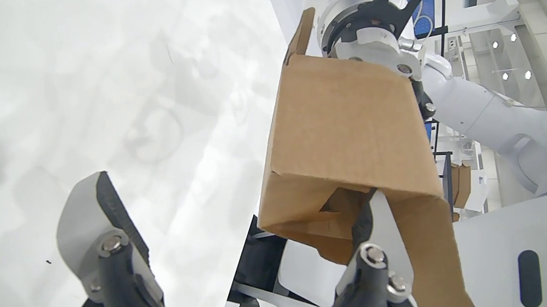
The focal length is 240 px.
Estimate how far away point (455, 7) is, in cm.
370.4
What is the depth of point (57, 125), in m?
0.202
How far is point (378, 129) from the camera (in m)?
0.119
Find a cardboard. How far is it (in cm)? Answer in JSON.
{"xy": [347, 132], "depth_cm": 11.7}
